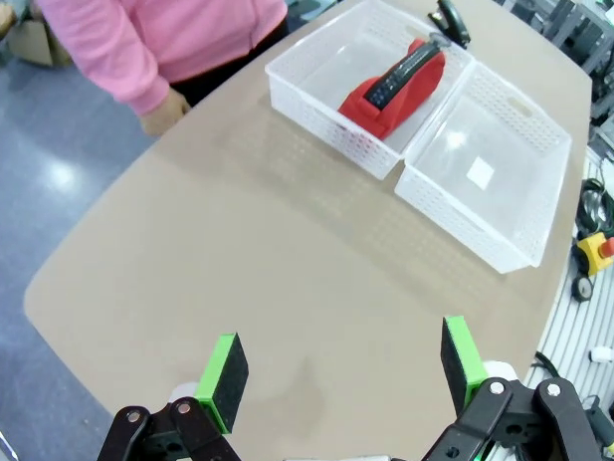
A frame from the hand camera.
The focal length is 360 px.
the spot at pixel (560, 115) camera distance - 62 cm.
the spot at pixel (543, 106) z distance from camera - 62 cm.
range to the spot at pixel (508, 173) - 52 cm.
the spot at pixel (508, 173) to the spot at pixel (543, 57) straight line - 48 cm.
Distance (the spot at pixel (322, 3), the spot at pixel (441, 136)) - 124 cm.
Distance (the spot at pixel (543, 106), the spot at pixel (560, 115)) - 5 cm.
more remote of the spot at pixel (543, 57) and the spot at pixel (441, 136) - The spot at pixel (543, 57).
the spot at pixel (322, 3) camera distance - 140 cm.
